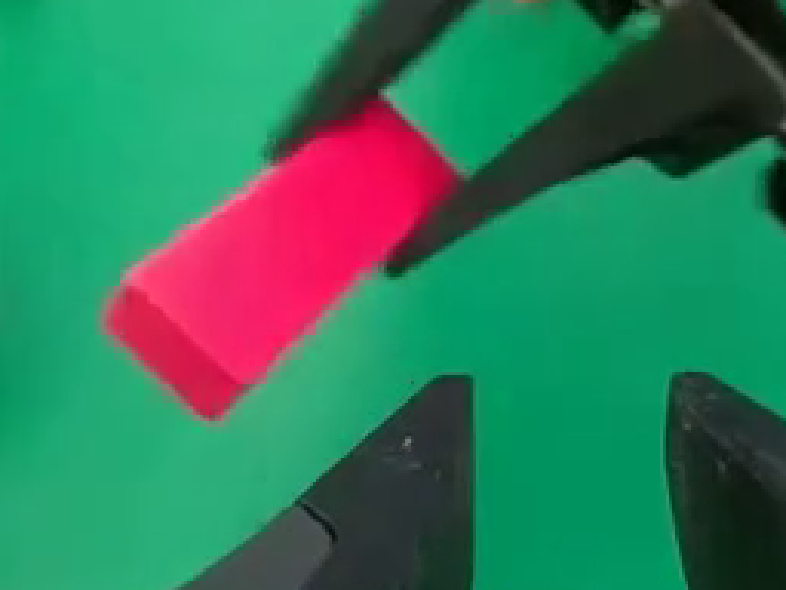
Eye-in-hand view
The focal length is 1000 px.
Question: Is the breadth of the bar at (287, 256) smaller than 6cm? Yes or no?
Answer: Yes

